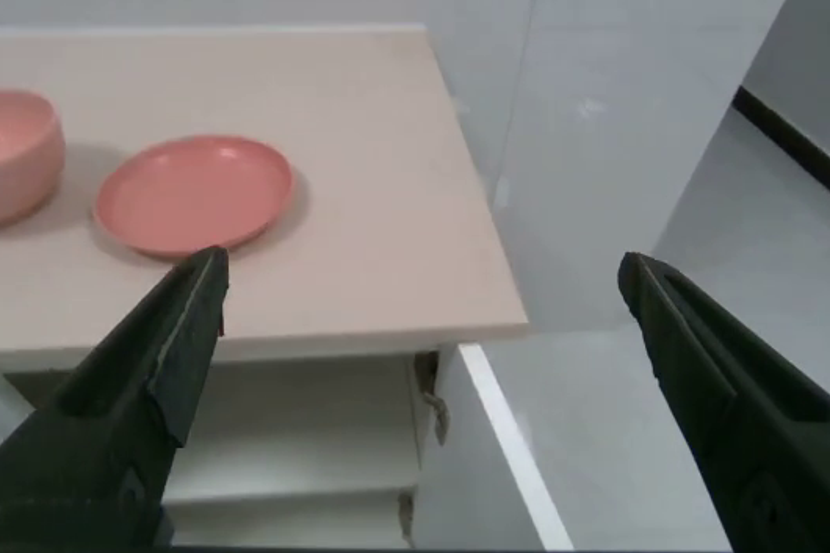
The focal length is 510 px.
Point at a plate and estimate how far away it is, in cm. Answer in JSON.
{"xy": [193, 195], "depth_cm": 48.5}
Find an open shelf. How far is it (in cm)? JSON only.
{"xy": [296, 436], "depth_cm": 71.9}
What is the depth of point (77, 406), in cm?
7.7
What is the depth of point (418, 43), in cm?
77.5
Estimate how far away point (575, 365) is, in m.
1.315
